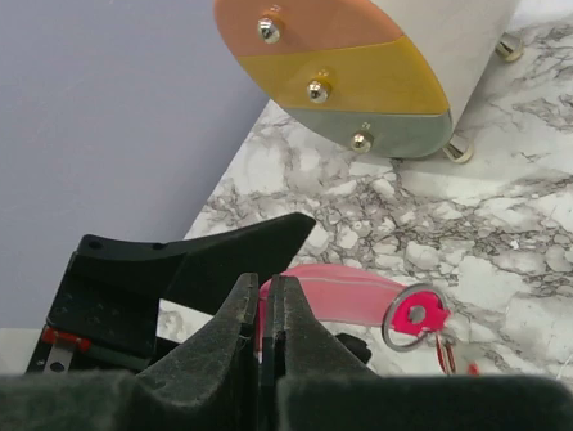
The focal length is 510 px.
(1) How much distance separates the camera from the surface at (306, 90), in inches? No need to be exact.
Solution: 19 inches.
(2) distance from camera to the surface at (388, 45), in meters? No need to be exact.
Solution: 0.37 meters.
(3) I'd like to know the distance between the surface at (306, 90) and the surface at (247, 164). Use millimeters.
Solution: 261 millimeters.
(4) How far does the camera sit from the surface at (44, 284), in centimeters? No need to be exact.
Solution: 68 centimeters.
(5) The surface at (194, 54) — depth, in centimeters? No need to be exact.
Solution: 75 centimeters.
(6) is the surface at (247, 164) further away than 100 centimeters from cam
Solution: Nope.
